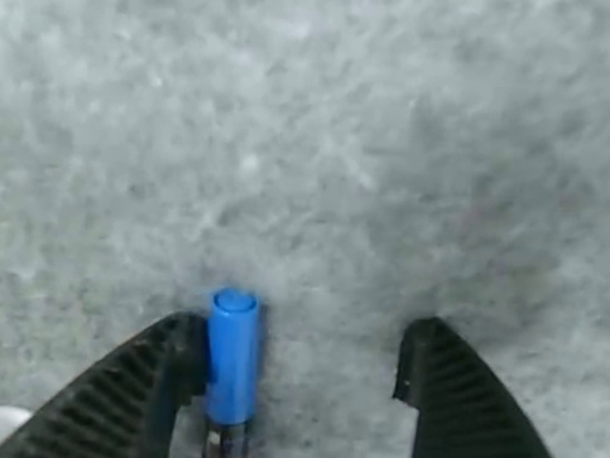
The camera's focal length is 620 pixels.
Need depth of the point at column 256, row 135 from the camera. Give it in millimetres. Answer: 92
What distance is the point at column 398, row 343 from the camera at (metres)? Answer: 0.111
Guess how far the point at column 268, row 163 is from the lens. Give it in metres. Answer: 0.094
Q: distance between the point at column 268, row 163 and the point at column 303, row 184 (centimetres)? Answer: 0.6
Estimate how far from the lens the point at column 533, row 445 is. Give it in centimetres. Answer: 9.0
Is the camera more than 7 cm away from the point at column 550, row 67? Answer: Yep.
